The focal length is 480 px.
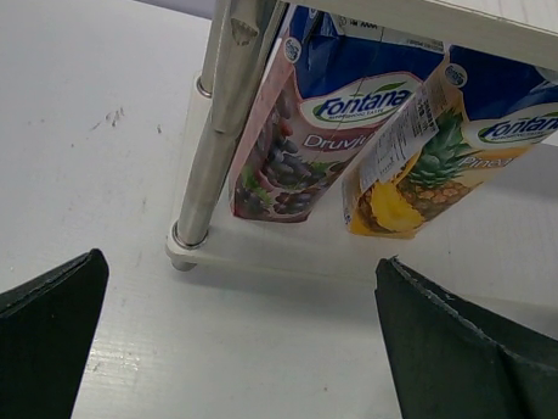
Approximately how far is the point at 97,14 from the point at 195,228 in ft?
1.130

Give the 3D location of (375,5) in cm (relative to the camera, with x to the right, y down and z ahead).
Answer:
(3.3, -7.1, 16.7)

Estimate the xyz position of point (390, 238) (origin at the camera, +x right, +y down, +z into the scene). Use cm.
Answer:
(10.5, 2.7, 45.2)

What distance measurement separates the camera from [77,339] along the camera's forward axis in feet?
0.409

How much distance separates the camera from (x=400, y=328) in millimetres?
125

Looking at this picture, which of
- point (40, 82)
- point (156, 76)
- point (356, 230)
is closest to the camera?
point (356, 230)

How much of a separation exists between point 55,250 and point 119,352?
0.112m

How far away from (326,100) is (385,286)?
0.469 feet

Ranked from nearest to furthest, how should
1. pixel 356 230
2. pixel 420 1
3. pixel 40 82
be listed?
pixel 420 1, pixel 356 230, pixel 40 82

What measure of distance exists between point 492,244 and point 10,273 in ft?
1.505

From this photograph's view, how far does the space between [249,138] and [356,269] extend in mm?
163

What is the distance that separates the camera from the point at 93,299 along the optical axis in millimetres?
137

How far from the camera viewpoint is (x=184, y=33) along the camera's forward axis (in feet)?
1.892

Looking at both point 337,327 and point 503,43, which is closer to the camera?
point 503,43

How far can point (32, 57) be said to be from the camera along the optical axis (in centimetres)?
50.6

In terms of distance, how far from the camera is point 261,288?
0.468 m

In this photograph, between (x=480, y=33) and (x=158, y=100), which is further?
(x=158, y=100)

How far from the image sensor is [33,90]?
19.30 inches

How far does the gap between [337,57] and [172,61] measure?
36.8cm

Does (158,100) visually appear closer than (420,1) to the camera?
No

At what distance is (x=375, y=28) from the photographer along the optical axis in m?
0.225

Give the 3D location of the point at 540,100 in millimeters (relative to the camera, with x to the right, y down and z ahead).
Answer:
(145, -61, 269)

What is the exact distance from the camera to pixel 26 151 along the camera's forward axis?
1.509 ft
